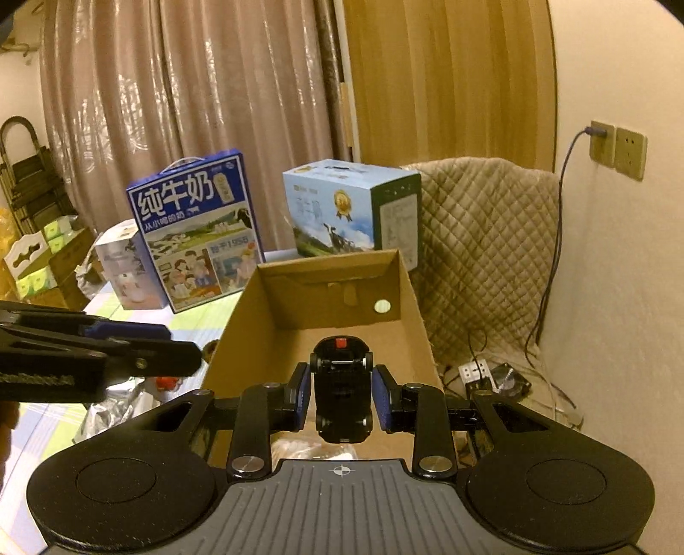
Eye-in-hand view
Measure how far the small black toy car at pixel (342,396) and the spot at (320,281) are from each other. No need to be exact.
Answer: about 13 in
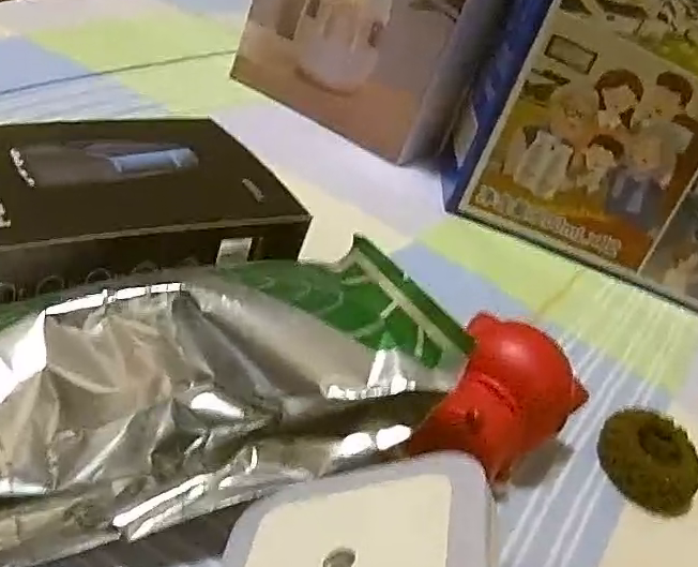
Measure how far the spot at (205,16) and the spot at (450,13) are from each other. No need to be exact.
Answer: about 10 in
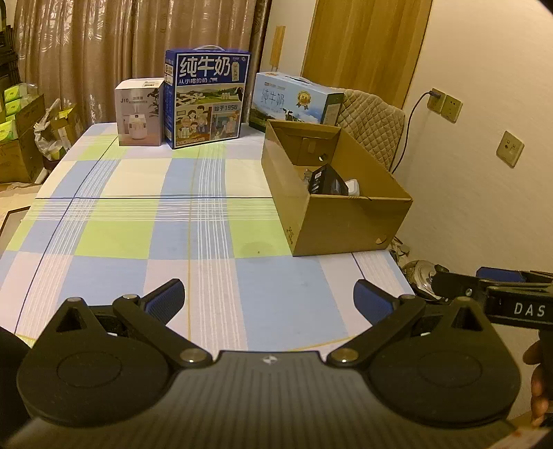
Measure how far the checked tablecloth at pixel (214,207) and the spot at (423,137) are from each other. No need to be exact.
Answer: about 34 in
